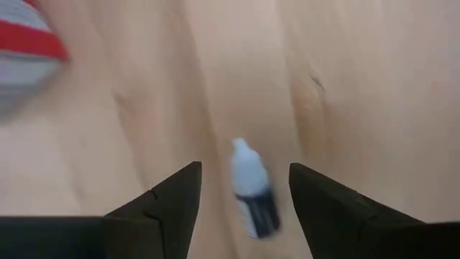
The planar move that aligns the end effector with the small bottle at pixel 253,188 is 0.1 inches to the right and 0.5 inches down.
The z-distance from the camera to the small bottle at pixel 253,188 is 4.6 inches.
